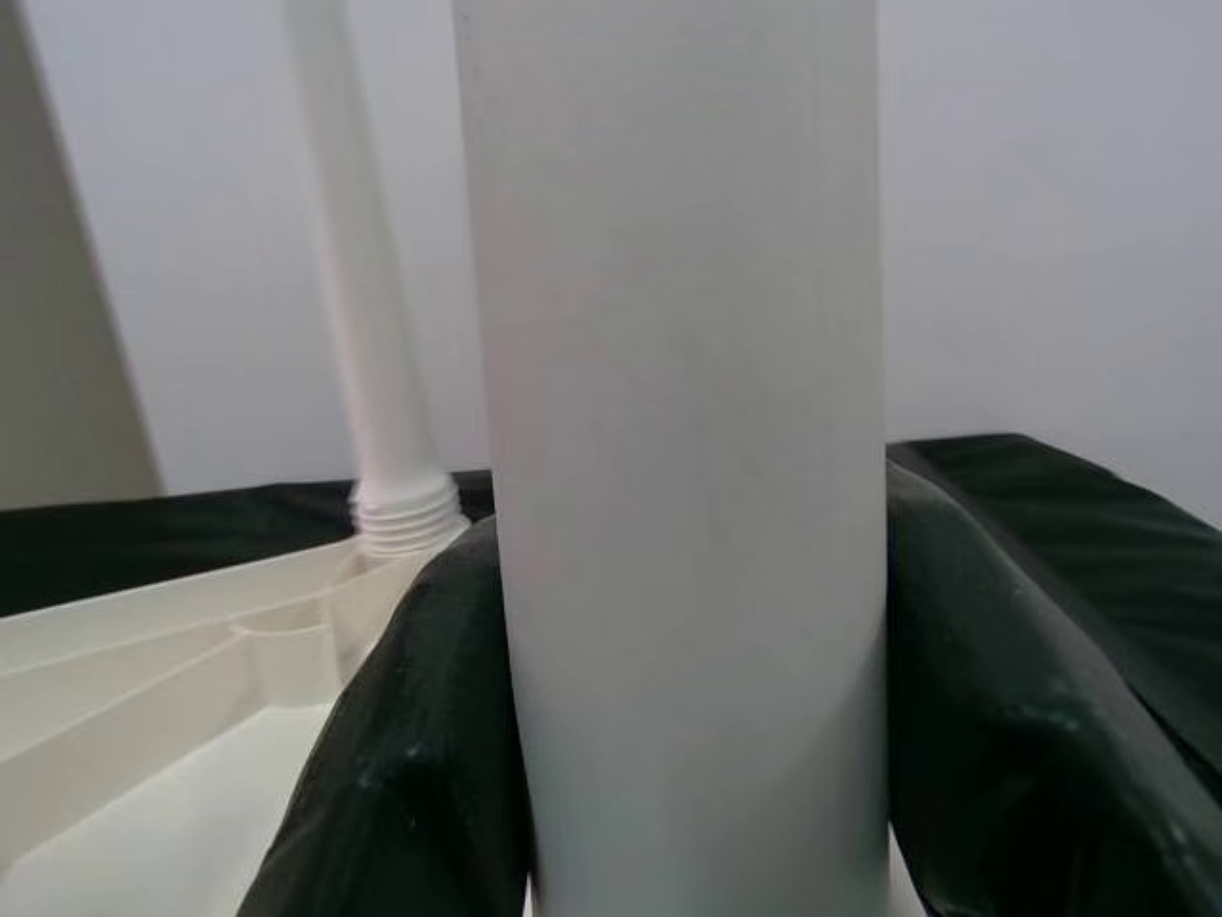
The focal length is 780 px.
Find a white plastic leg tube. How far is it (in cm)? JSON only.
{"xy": [676, 209], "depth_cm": 5.7}
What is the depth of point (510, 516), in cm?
6.7
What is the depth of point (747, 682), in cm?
6.0
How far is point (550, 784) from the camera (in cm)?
6.7
